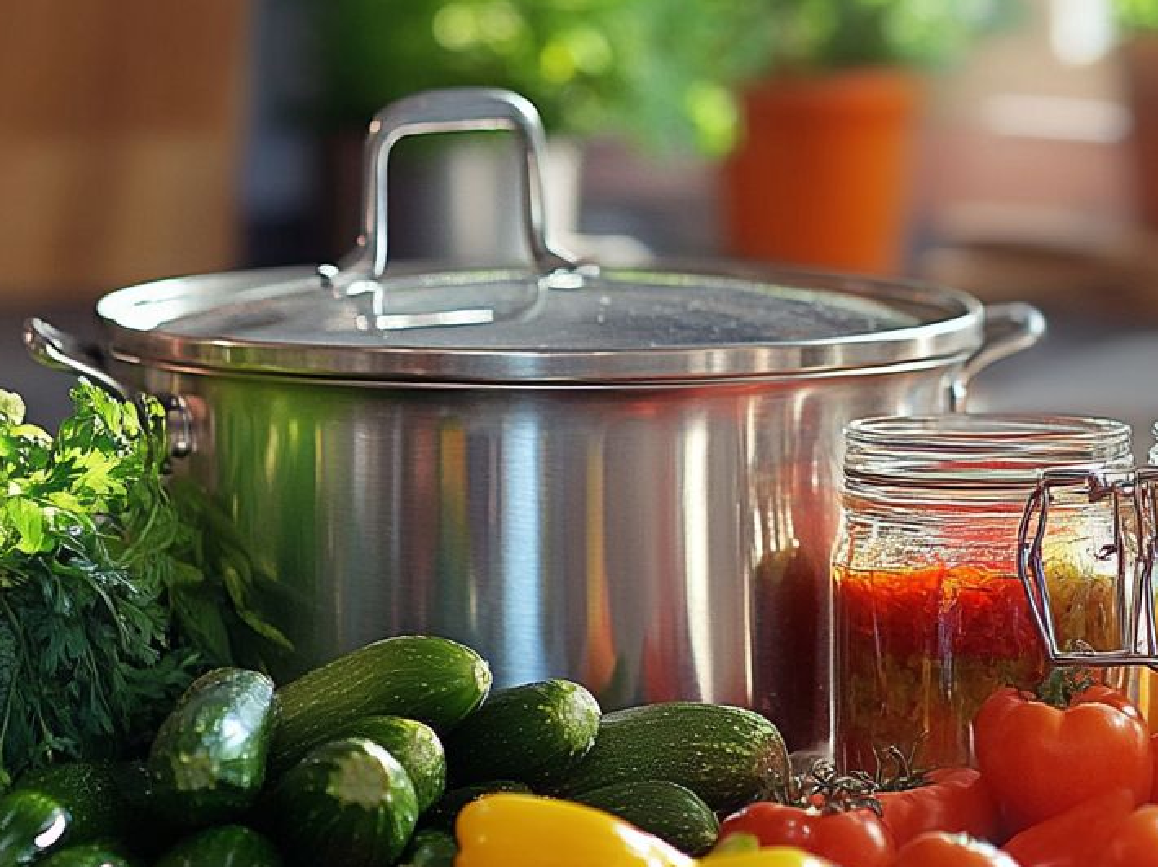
Length of the pot lid located at (532, 302) (longest side), in metres? 0.25 m
